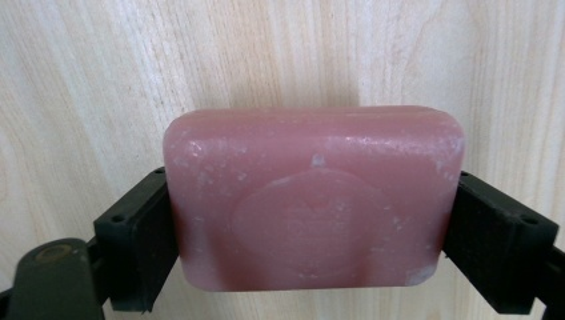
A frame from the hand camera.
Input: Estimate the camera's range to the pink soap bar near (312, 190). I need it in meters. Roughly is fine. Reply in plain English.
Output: The depth of the pink soap bar near (312, 190) is 0.07 meters.
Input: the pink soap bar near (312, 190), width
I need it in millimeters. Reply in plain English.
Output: A grasp on the pink soap bar near (312, 190) requires a jaw opening of about 45 millimeters.
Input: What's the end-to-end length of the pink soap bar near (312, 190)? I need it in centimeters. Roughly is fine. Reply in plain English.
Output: The overall length of the pink soap bar near (312, 190) works out to 7 centimeters.
